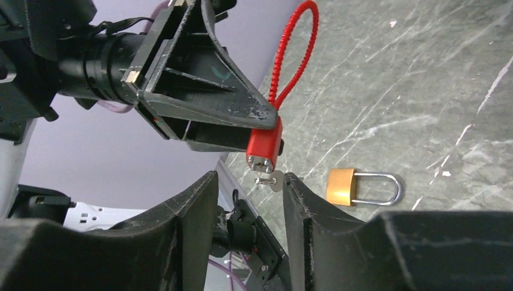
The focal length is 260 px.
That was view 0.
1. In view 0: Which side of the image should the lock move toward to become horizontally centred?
left
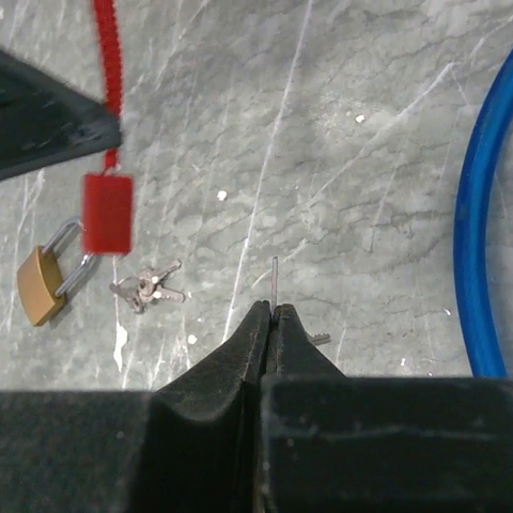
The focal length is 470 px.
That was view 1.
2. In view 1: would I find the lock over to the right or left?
left
